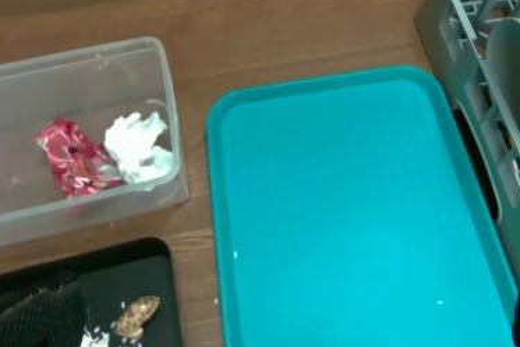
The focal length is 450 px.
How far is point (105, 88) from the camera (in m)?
0.56
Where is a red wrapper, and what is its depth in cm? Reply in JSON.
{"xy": [70, 153], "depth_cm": 51.3}
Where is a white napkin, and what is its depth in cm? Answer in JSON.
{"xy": [135, 145], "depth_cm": 51.3}
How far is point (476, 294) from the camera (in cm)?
47.4
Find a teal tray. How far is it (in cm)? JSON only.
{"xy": [342, 219], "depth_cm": 51.5}
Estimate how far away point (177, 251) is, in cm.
50.5
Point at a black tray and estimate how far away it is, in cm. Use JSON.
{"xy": [140, 268], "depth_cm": 49.3}
